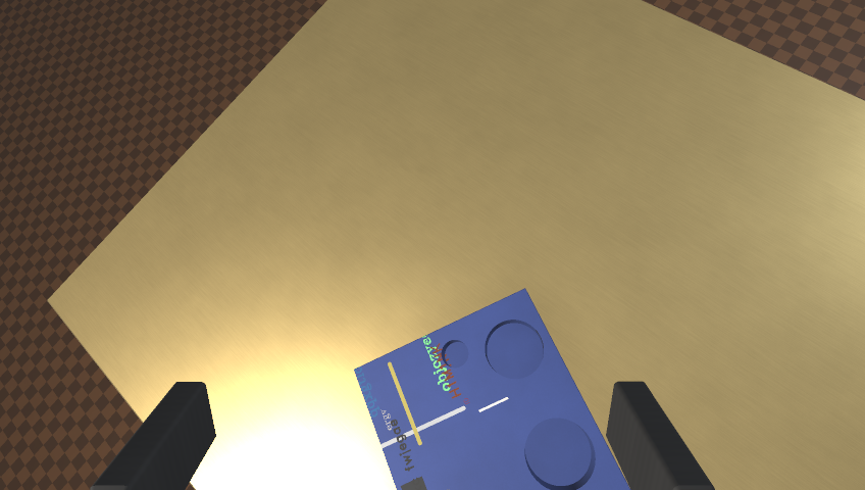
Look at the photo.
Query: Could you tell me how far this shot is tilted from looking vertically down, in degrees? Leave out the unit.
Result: 21
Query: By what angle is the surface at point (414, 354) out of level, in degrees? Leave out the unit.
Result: 0
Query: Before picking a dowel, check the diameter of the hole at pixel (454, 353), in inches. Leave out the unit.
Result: 0.8
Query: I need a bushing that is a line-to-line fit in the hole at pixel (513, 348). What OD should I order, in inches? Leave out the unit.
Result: 1.6
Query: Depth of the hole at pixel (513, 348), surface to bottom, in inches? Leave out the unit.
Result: 0.6
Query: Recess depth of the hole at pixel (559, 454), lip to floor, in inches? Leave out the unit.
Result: 0.9
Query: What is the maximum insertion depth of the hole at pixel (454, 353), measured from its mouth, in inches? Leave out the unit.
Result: 0.6
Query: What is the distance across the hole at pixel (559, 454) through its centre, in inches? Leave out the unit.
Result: 1.7
